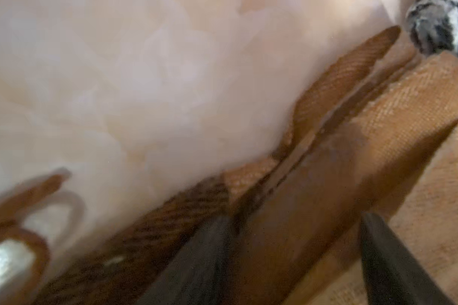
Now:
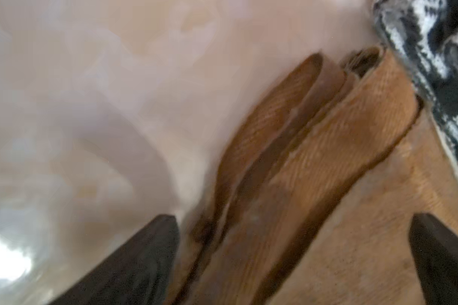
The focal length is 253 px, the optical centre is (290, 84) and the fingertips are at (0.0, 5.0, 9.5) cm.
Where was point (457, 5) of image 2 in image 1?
out of view
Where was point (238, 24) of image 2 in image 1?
[290, 13]
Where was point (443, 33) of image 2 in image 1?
out of view
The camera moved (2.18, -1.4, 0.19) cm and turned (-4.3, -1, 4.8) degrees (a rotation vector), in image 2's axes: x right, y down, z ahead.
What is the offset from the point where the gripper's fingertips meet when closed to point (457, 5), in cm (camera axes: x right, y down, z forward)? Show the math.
In image 1: out of view, so can't triangulate
Estimated depth ≈ 14.8 cm
Right of the camera ≈ 9.8 cm
Down from the camera ≈ -4.3 cm
Offset = (right, down, depth) − fingertips = (9.8, -4.3, 14.8) − (0.0, 5.0, 9.5) = (9.8, -9.3, 5.3) cm
Would closing now pinch that exact spot? no
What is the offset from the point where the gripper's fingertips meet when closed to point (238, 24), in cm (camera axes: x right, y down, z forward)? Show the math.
In image 1: (290, 13)
Lens distortion: small
With the camera's turn undone = (290, 13) rotated by (4.3, 1, -4.8) degrees = (288, -8)
Shift in x = 288 − 238 = 50 px
Pixels from centre = 288 − 290 = -2 px
Depth = (focal length × move right − pixels from centre × move ahead) / shift = (253 × 2.18 − (-2) × 0.19) / 50 = (551.54 − (-0.38)) / 50 = 551.92 / 50 = 11.0 cm
Right of the camera = (x − centre x) × depth / focal length = (238 − 290) × 11.0 / 253 = -2.3 cm
Down from the camera = (y − centre y) × depth / focal length = (24 − 84) × 11.0 / 253 = -2.6 cm
Offset = (right, down, depth) − fingertips = (-2.3, -2.6, 11.0) − (0.0, 5.0, 9.5) = (-2.3, -7.6, 1.5) cm
Would closing now pinch that exact spot? no
